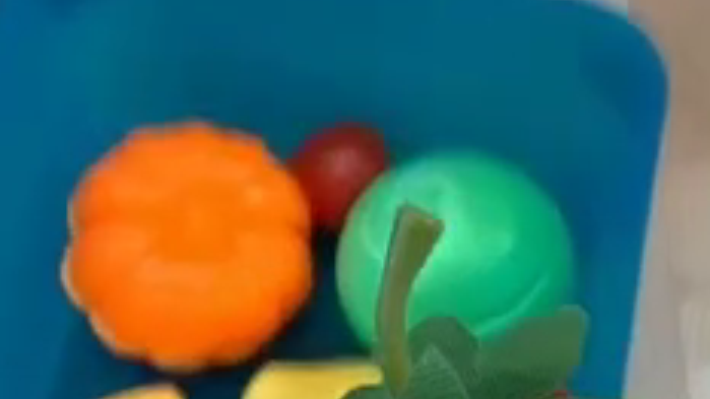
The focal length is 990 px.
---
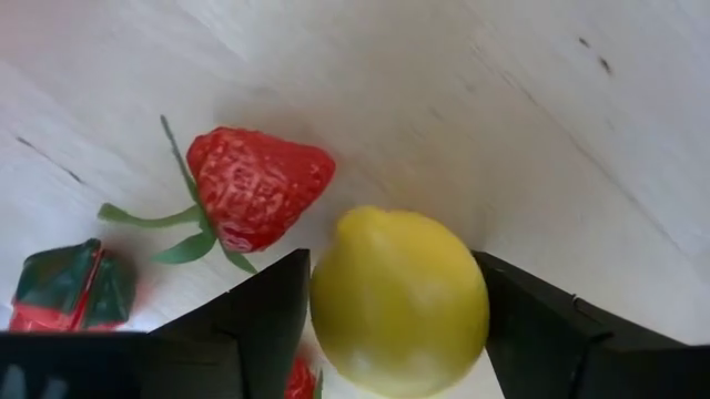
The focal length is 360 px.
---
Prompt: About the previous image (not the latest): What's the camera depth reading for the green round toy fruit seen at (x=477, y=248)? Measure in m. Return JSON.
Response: {"estimate_m": 0.188}

